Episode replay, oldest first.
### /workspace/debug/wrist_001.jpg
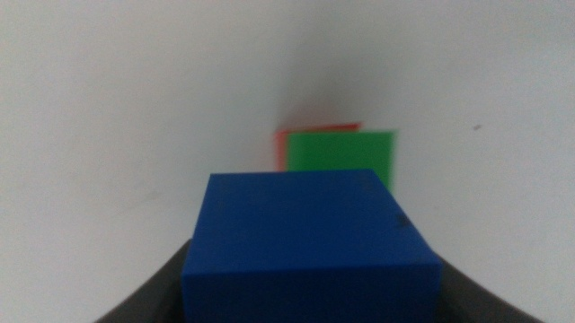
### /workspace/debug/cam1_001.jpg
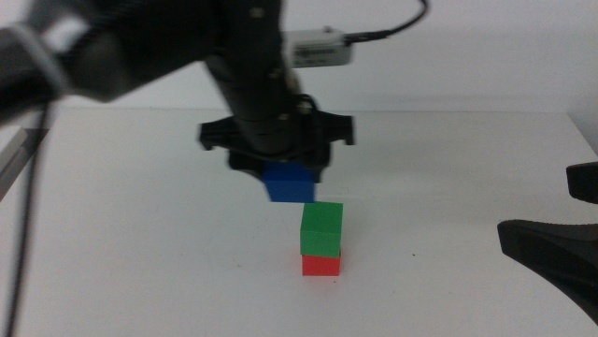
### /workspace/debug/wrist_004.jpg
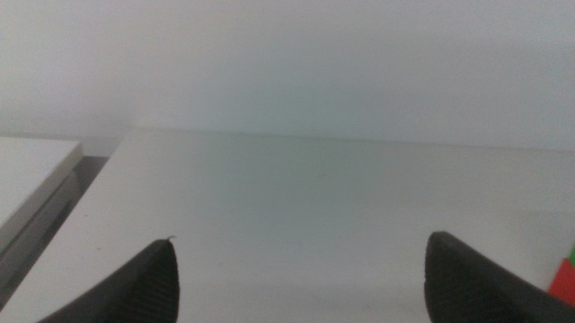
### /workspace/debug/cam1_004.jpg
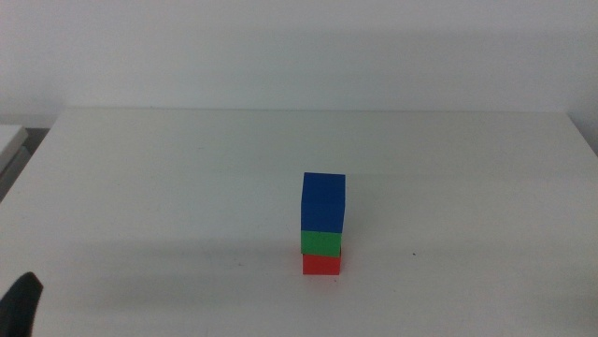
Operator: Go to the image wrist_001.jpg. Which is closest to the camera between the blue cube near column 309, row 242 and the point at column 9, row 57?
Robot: Looks like the blue cube near column 309, row 242.
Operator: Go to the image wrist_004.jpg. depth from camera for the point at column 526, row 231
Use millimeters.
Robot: I'd estimate 463 mm.
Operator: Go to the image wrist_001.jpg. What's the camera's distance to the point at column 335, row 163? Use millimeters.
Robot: The camera is 193 mm from the point at column 335, row 163.
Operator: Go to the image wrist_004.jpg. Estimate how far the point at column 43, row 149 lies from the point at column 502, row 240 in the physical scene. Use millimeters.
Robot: About 576 mm, straight-line.
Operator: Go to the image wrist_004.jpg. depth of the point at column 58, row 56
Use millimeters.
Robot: It's 576 mm away.
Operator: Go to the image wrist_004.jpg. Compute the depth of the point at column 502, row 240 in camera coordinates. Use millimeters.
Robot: Maybe 446 mm.
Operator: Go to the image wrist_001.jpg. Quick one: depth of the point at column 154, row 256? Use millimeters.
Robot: The depth is 287 mm.
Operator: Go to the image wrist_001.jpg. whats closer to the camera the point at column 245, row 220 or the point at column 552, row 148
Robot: the point at column 245, row 220
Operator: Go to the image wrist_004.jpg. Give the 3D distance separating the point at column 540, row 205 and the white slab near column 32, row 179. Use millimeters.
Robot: My estimate is 617 mm.
